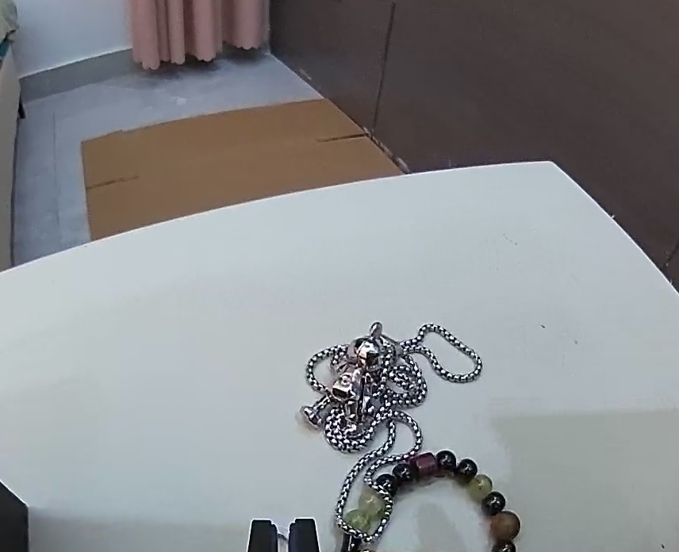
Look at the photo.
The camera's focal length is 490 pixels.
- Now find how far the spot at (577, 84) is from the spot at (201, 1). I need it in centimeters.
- Around 109 centimeters
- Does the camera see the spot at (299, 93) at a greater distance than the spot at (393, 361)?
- Yes
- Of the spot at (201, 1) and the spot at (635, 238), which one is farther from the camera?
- The spot at (201, 1)
